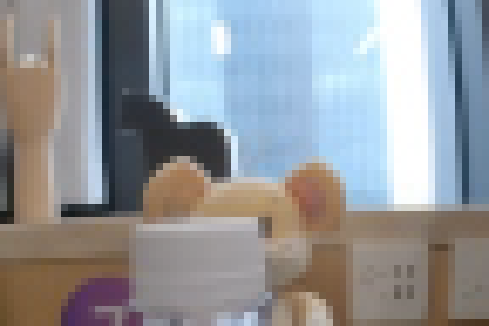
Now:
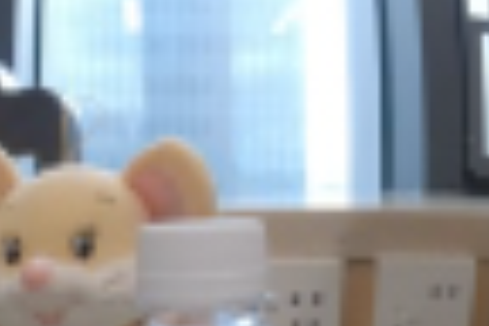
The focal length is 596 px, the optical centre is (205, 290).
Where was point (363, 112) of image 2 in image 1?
[442, 127]
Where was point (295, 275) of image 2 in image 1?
[394, 254]
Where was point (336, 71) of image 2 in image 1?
[417, 92]
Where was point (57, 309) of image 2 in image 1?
hidden
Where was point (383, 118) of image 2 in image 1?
[459, 133]
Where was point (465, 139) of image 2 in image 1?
out of view
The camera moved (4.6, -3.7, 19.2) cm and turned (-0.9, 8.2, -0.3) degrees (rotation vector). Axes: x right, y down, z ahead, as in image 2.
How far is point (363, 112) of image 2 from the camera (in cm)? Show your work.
In image 1: (442, 127)
Lens distortion: too large to triangulate
Depth ≈ 109.8 cm
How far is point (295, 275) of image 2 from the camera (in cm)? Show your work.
In image 1: (394, 254)
Lens distortion: too large to triangulate
Depth ≈ 45.6 cm
